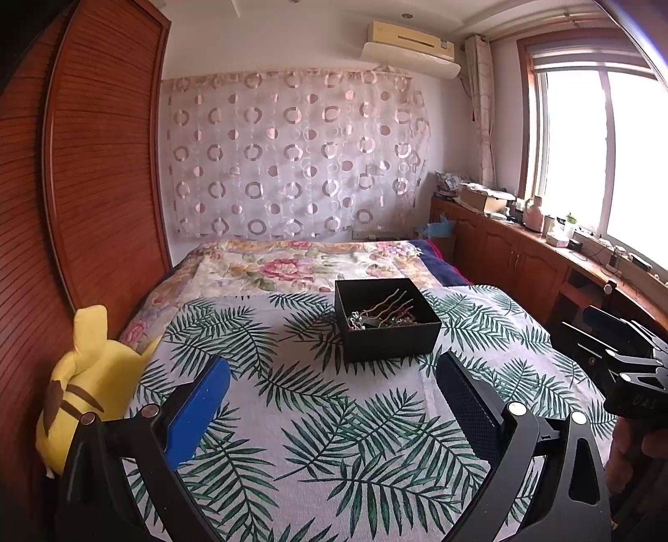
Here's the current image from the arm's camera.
<question>What's the depth of the point at (239,173) in this frame?</question>
<answer>6.1 feet</answer>
<question>Range to the point at (375,273)?</question>
<answer>4.0 feet</answer>
<question>Between the point at (375,273) and the point at (239,124), what's the distance?</question>
<answer>5.3 feet</answer>
<question>In this image, which is closer: the point at (239,124) or the point at (433,147)?</question>
<answer>the point at (239,124)</answer>
